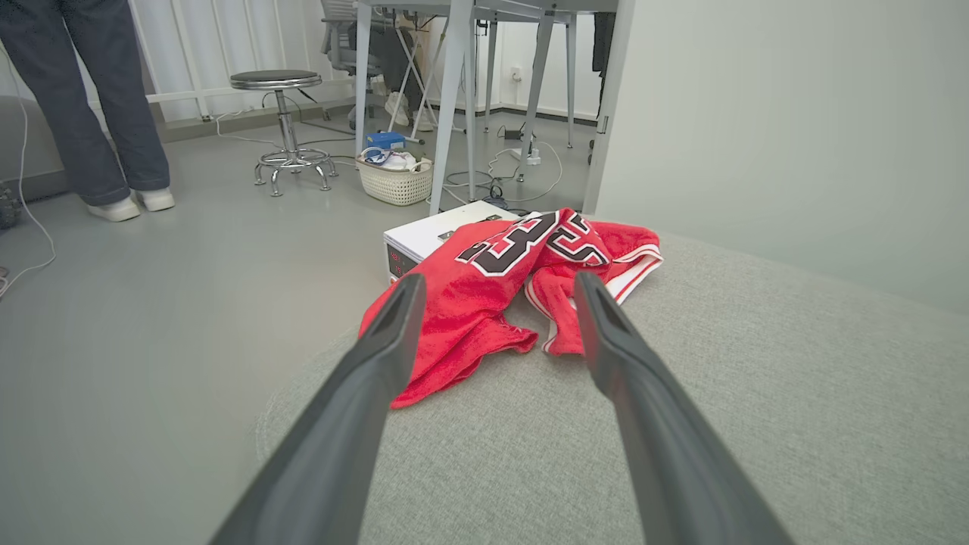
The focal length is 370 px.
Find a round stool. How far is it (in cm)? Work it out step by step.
Location: (294, 157)
Edge pixels: (274, 70), (292, 172)
Size in the image = sqrt((292 - 274)^2 + (172 - 70)^2) = 104 px
Physical size: about 41.2 cm
Distance from the camera = focal length * physical size / size in the image = 370 * 41.2 / 104 = 146.6 cm
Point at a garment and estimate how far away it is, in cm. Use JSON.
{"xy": [500, 258], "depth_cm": 30.3}
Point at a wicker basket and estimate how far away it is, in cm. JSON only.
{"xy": [395, 186], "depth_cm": 143.9}
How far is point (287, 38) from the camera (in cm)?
251.1
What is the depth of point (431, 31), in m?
2.660
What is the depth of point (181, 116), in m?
2.227
